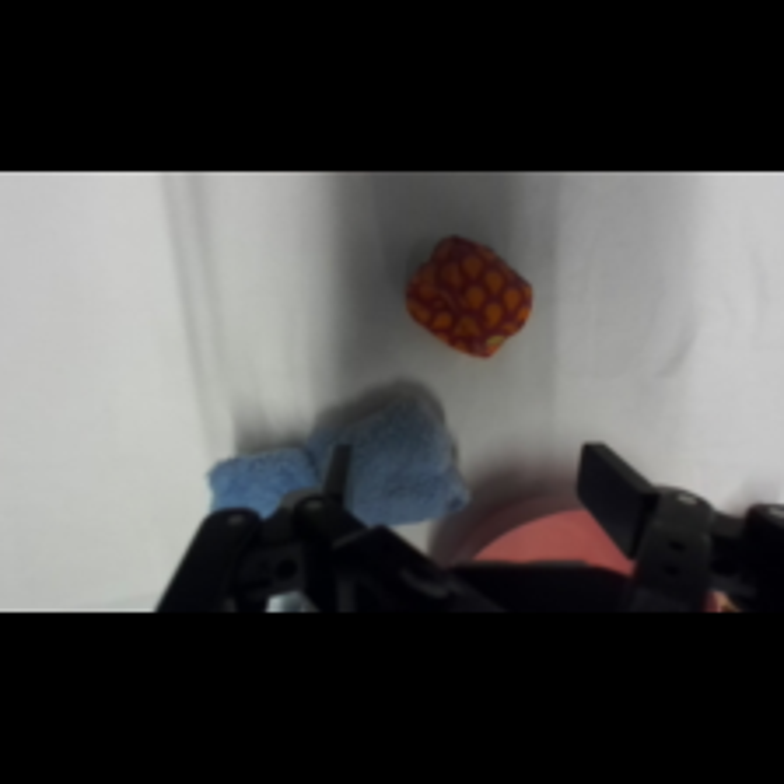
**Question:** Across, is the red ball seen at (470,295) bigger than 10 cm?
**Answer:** no

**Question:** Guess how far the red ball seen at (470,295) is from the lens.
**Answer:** about 23.0 cm

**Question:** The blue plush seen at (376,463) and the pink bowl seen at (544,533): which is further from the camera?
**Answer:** the pink bowl

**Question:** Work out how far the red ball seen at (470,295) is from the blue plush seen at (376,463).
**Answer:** about 11.1 cm

